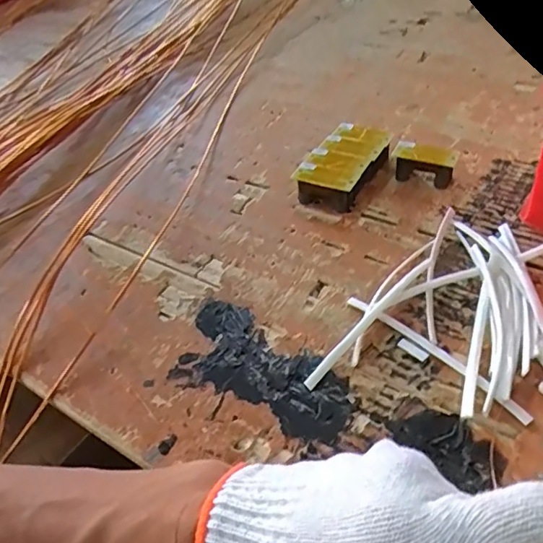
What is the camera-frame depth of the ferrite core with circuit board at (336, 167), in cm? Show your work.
Edge pixels: (366, 126), (307, 204)
Real size parallel to the image plane ≈ 11.2 cm
Size in pixels = √((366 − 307)² + (204 − 126)²) = 98 px
Focal length ≈ 530 px
Distance from the camera = focal length × real size / size in pixels = 530 × 11.2 / 98 = 60.6 cm
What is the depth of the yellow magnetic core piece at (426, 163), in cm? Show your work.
Edge pixels: (392, 155), (454, 167)
Real size parallel to the image plane ≈ 7.1 cm
Size in pixels = √((454 − 392)² + (167 − 155)²) = 63 px
Distance from the camera = focal length × real size / size in pixels = 530 × 7.1 / 63 = 59.7 cm
